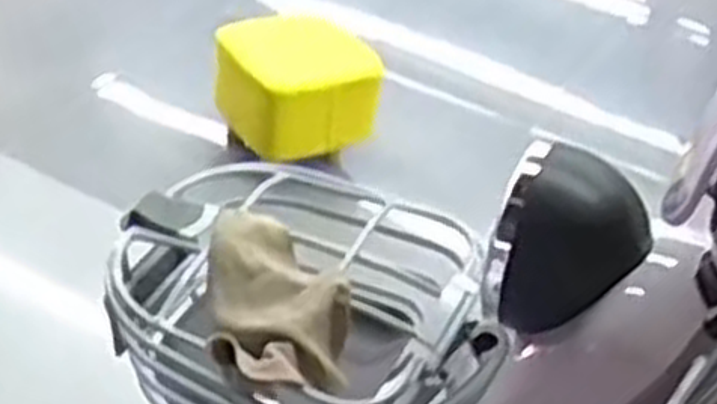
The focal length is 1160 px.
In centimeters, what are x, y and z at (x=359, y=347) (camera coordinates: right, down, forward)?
(0.0, 16.1, 128.4)

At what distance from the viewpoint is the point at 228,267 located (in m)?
1.035

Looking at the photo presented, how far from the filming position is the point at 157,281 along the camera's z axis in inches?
43.77

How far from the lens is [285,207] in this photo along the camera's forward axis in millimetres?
1192

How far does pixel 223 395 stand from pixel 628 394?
0.333 meters

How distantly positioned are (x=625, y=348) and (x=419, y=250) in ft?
1.055

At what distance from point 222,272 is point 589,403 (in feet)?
1.129

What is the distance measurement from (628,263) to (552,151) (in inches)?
4.08

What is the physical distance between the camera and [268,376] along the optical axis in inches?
37.21

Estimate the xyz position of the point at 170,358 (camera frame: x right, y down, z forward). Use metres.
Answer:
(-0.167, 0.139, 1.021)

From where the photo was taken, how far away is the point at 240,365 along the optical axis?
94.9 centimetres

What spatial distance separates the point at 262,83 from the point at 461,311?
131.3 cm

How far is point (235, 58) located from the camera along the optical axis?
2.312 m

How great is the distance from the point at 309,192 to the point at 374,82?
3.806 ft

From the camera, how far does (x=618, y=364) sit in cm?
84.9

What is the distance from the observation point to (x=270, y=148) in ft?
7.640

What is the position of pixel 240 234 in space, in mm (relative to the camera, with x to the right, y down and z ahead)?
(-108, 30, 1054)

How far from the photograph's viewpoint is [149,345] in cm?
102.8
